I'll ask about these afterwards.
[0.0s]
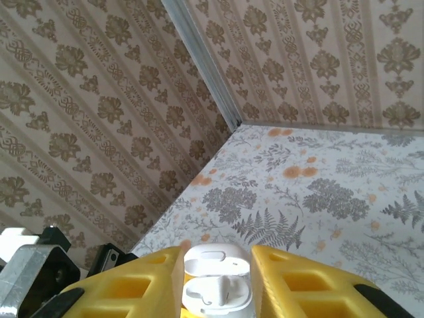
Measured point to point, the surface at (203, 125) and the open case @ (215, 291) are 74.1 centimeters apart.
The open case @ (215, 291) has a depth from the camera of 15.0 centimeters.
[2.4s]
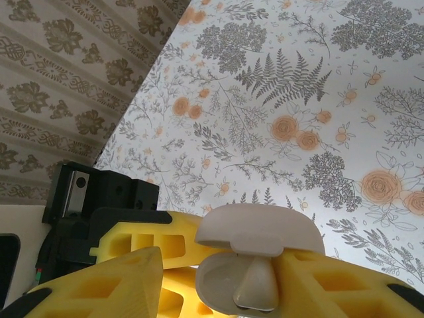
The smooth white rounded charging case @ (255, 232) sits 8.4 centimeters from the camera.
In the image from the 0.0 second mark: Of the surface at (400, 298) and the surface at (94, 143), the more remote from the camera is the surface at (94, 143).
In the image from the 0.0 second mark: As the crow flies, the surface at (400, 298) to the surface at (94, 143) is 66.6 centimeters.
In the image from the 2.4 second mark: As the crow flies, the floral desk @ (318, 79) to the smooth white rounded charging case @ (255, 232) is 35.7 centimeters.
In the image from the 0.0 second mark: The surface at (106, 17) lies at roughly 61.6 centimeters from the camera.
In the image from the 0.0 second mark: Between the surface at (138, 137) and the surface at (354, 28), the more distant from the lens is the surface at (138, 137).
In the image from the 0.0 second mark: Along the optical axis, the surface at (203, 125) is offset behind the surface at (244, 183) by 20.7 centimeters.
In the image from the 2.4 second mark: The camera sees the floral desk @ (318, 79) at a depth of 38.0 centimeters.
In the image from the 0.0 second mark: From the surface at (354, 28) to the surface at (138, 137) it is 56.6 centimeters.
